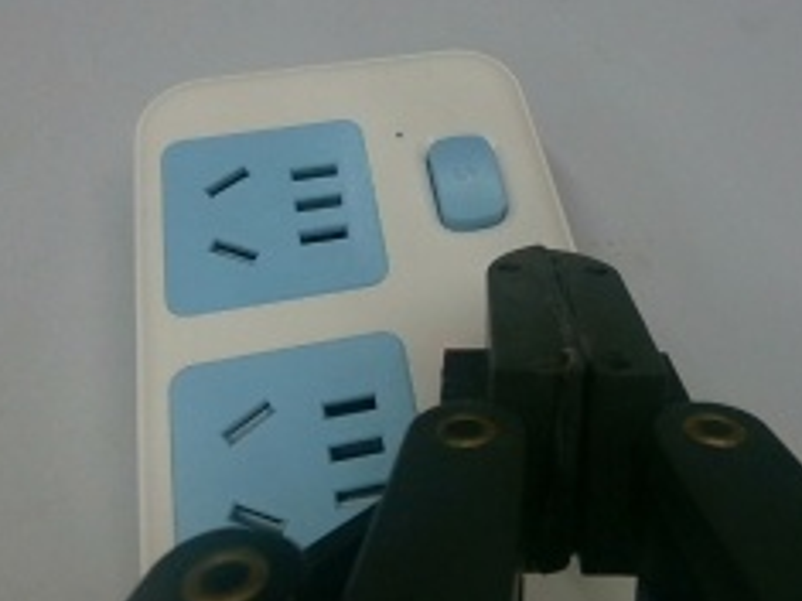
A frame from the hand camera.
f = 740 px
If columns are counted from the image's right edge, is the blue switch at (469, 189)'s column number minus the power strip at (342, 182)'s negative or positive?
negative
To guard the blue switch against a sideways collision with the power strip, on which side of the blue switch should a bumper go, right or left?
left
